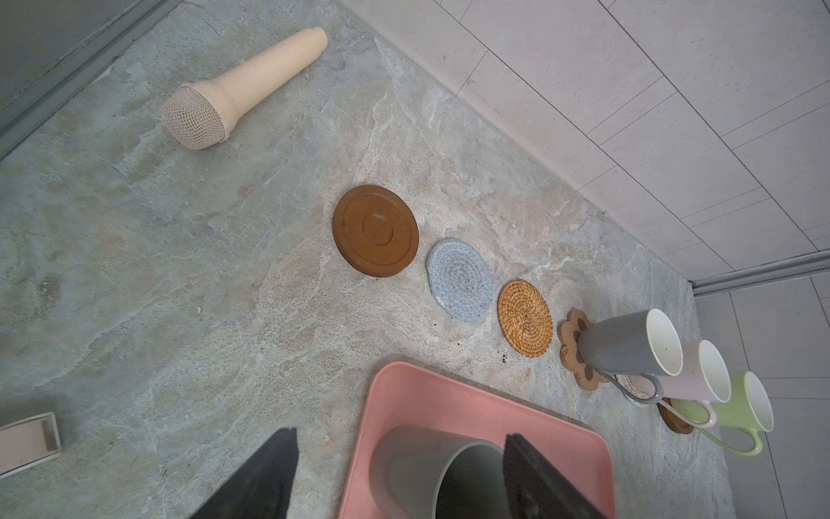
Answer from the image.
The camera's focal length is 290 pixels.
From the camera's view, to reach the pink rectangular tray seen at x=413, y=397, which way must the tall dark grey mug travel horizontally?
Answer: Left
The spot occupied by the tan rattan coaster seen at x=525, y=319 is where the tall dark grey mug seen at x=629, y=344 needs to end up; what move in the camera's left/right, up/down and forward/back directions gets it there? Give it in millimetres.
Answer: 123 millimetres left, 25 millimetres up and 37 millimetres forward
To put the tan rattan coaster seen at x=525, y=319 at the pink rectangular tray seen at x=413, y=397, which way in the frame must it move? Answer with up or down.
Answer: Down
